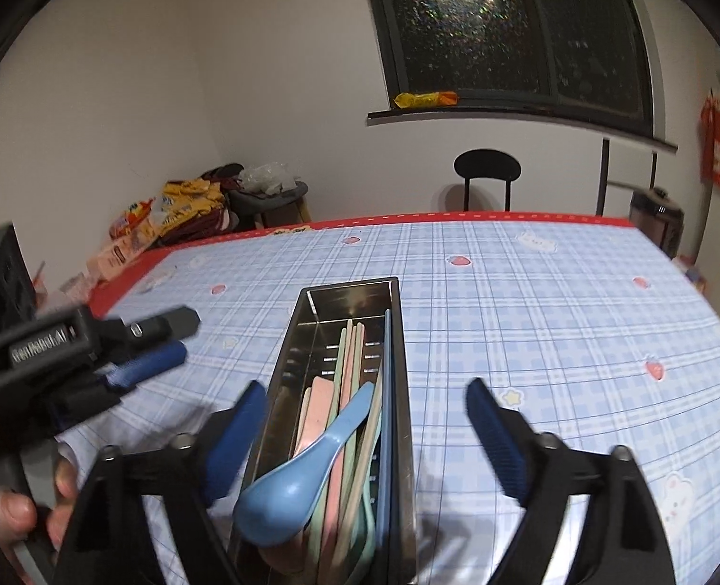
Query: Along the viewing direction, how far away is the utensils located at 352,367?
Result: About 9.2 in
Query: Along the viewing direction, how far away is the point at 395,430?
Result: About 6.2 in
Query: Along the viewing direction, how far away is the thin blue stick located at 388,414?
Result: About 7.0 in
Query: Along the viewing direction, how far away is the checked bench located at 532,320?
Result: About 9.9 in
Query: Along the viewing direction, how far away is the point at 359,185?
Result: About 47.7 in
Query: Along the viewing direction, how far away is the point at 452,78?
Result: About 37.3 in
